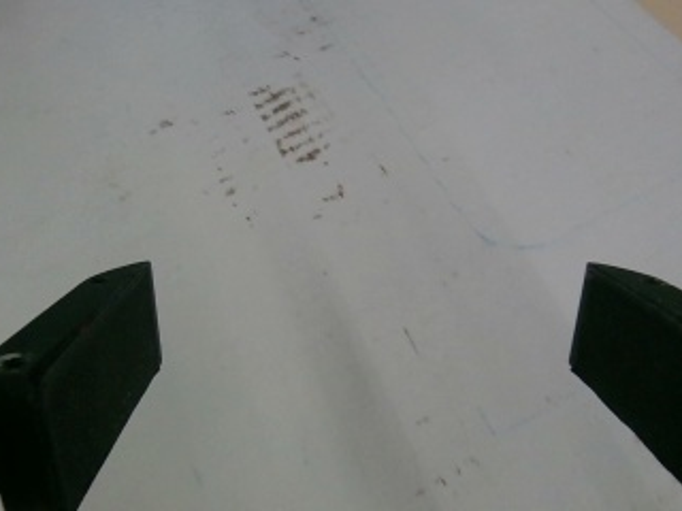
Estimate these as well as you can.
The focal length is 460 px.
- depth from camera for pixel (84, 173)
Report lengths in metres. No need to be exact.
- 0.29 m
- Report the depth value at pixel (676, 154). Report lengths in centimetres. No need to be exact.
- 29 cm
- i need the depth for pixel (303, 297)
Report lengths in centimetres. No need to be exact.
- 25 cm
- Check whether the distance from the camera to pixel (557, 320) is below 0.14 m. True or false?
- false
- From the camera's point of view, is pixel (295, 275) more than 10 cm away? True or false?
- true
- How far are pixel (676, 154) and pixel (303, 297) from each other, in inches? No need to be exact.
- 9 in
